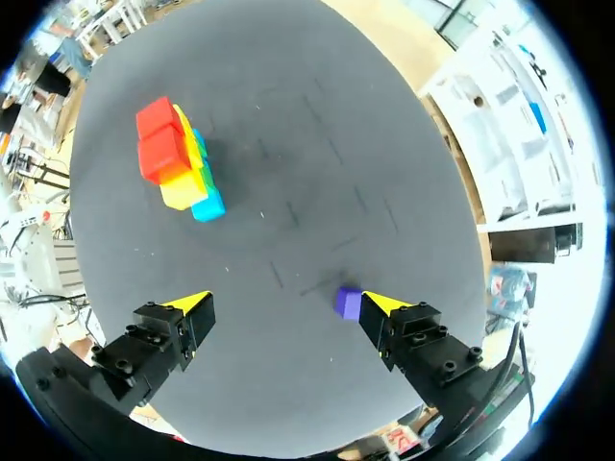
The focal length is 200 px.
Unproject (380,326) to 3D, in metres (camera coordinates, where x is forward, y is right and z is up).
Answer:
(0.082, 0.041, -0.049)

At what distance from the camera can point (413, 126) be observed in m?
0.256

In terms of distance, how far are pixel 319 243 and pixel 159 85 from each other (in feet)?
1.214

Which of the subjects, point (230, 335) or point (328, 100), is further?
point (328, 100)

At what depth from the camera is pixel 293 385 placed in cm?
21.6

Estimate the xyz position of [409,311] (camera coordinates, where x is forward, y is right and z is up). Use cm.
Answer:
(7.3, 5.0, -3.9)

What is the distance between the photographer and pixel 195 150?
0.158 meters

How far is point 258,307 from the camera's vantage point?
220mm

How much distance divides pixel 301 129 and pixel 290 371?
318 millimetres

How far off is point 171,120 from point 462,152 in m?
1.628

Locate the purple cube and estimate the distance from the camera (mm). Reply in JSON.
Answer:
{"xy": [348, 303], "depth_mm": 198}

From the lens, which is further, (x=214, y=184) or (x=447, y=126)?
(x=447, y=126)

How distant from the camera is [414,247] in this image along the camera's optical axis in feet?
0.789

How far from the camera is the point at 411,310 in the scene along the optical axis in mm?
73

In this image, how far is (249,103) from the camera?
240 mm

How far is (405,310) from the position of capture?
0.245ft

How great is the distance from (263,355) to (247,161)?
0.243 metres
